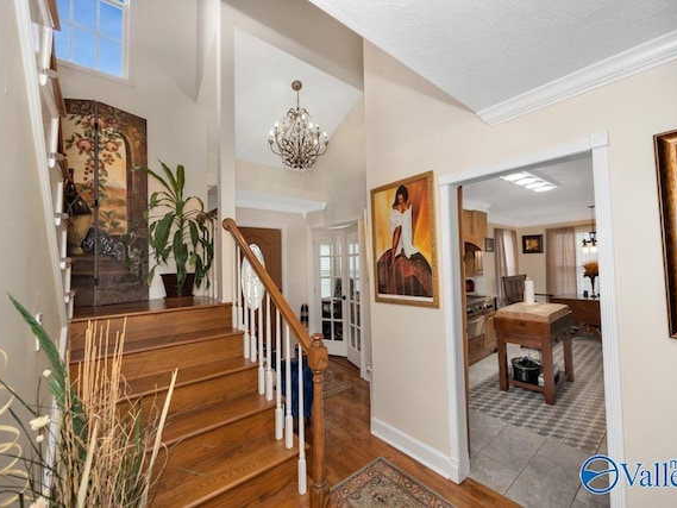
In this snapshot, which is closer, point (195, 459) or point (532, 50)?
point (532, 50)

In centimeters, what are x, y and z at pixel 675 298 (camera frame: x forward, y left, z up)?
(122, -146, -19)

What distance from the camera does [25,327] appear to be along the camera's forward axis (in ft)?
3.54

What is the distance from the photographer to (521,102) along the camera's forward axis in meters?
1.65

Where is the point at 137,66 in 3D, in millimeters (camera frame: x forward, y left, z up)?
(3276, 2187, 2056)

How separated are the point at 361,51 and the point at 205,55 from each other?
67.9 inches

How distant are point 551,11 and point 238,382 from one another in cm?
250

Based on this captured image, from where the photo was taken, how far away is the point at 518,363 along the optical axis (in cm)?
343

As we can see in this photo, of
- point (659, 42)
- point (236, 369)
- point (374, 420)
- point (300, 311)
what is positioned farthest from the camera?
point (300, 311)

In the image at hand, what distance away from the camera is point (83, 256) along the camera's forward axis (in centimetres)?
281

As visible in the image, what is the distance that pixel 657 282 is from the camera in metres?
1.27

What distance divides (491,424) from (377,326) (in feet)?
4.58

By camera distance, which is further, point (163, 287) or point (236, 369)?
point (163, 287)

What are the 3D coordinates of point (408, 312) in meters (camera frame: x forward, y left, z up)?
(2.36, -0.58, -0.47)

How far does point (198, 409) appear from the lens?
182cm

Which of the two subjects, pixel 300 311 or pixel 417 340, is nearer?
pixel 417 340

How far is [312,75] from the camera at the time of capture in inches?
146

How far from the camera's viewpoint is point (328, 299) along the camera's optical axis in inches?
190

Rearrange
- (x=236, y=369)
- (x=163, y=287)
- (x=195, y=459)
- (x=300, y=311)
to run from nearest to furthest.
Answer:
(x=195, y=459) < (x=236, y=369) < (x=163, y=287) < (x=300, y=311)

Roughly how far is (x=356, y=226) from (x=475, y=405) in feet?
8.59

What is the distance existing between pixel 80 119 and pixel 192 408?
9.58 ft

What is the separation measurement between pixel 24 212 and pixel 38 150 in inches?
11.6

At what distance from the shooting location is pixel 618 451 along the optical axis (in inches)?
54.0
